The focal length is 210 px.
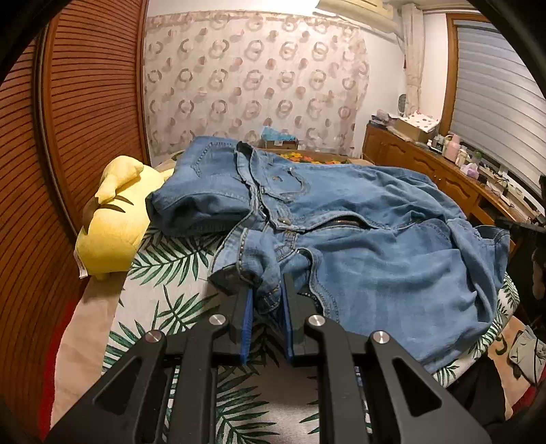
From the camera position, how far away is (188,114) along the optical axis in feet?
5.547

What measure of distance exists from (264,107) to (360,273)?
197.8 cm

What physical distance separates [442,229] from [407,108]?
2.120 meters

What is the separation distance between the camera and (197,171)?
0.331 m

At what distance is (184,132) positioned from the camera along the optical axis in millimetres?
1789

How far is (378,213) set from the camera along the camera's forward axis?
30.8 centimetres

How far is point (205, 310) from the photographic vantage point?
6.98 inches

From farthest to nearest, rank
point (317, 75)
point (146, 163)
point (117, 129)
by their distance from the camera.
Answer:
point (317, 75) → point (146, 163) → point (117, 129)

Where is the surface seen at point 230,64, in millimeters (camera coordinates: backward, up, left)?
(-1457, 1485, 329)

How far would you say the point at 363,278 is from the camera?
185mm

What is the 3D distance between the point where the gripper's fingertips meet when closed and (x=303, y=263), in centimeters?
6.8

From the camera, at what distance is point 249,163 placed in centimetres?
34.2

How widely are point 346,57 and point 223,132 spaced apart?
1484 mm

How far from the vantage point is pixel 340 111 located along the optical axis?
1.826 m

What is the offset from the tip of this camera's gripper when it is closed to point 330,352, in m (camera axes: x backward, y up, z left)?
(0.073, -0.005, -0.020)

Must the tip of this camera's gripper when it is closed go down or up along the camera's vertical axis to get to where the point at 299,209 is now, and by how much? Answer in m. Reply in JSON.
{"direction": "up", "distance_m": 0.063}

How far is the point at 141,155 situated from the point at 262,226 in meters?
1.066

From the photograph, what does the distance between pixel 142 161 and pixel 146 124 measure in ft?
3.452

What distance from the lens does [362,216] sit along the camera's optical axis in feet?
0.961

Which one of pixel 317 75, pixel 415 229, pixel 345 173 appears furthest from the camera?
pixel 317 75

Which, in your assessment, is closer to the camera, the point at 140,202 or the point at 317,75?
the point at 140,202

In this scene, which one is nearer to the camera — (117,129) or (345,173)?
(345,173)

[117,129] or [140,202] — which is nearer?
[140,202]

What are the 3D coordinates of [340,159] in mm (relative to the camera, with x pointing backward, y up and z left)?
(-1398, 502, -528)

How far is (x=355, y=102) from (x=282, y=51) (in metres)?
0.903

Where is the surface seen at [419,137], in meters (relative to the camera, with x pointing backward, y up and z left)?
(-1.339, 0.796, -1.324)

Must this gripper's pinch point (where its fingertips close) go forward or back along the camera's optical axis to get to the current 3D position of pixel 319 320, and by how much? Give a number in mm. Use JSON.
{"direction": "back", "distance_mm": 57}
